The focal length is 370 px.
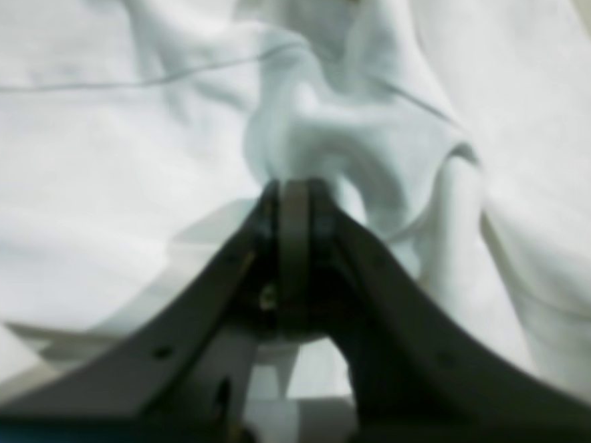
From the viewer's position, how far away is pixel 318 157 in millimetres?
124

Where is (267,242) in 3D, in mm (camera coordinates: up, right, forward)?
(-6, -7, 94)

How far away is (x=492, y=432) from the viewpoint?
0.130 feet

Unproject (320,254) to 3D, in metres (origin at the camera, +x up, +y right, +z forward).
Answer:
(-0.009, 0.006, 0.093)

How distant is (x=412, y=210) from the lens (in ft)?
0.391

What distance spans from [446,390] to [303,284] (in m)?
0.048

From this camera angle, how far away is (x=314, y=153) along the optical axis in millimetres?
124

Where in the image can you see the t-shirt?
[41, 160]

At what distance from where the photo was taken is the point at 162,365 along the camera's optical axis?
2.20 inches

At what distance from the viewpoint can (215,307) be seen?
6.9cm

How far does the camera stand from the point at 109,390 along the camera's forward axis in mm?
51

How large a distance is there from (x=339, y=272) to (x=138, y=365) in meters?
0.045

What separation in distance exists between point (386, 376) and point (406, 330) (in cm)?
1.0

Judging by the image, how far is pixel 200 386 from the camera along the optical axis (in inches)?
2.39

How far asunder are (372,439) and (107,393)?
0.036 m

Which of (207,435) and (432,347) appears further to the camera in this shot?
(432,347)
